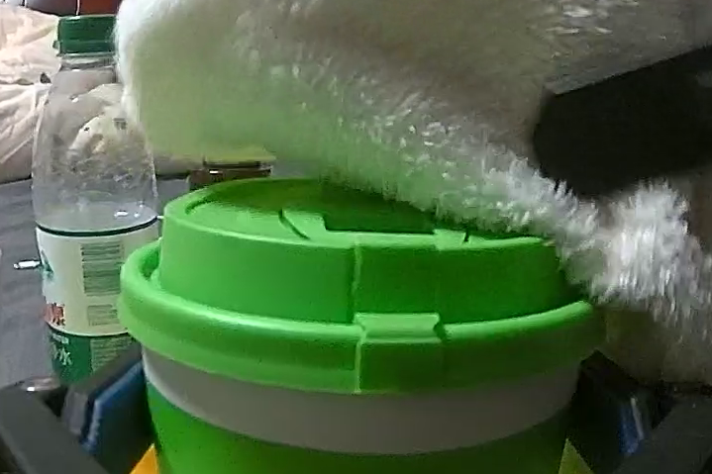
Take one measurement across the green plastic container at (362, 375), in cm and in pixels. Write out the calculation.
Physical size ≈ 6.2 cm
Edges: (144, 357), (576, 374)
Apparent size = √((576 − 144)² + (374 − 357)²) = 432 px
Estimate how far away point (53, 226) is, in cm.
31.8
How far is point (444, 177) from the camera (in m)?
0.107
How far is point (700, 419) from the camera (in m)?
0.084
